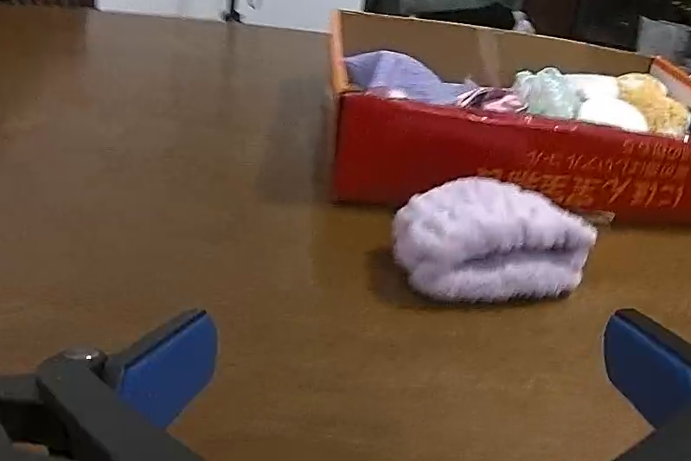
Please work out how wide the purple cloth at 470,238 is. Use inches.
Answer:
2.5 inches
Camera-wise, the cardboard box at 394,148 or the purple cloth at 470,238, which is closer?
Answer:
the purple cloth
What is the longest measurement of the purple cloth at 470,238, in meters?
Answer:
0.107 meters
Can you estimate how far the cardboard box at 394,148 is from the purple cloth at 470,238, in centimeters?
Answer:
9.1 centimeters
